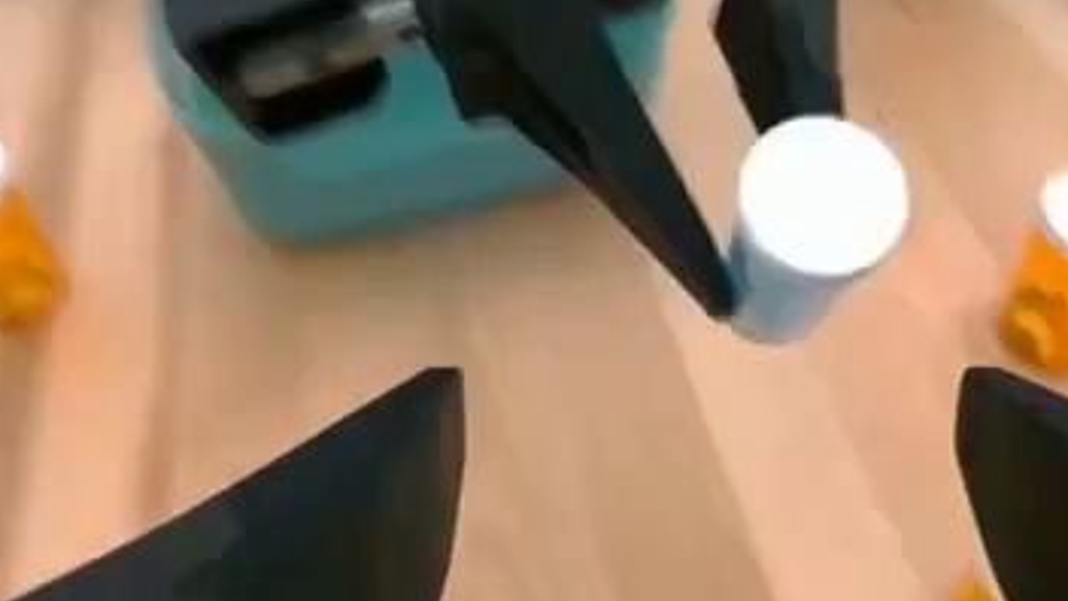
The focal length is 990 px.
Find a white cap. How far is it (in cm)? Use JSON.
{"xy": [817, 204], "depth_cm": 15.5}
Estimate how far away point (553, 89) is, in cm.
18.9
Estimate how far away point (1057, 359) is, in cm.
36.4
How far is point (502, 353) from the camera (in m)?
0.374
